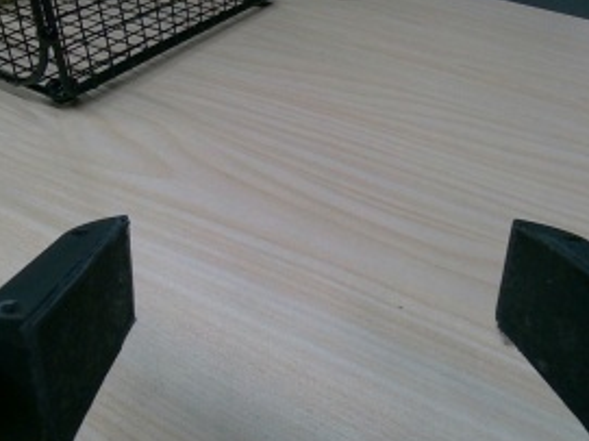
Question: Is point (153, 311) nearer the camera than point (374, 18) is?
Answer: Yes.

Question: Range to point (118, 305) (meters)? Round it. Just the number.
Answer: 0.07

Question: Does the gap between the lens and point (400, 276) exceed 0.2 m?
Answer: No.

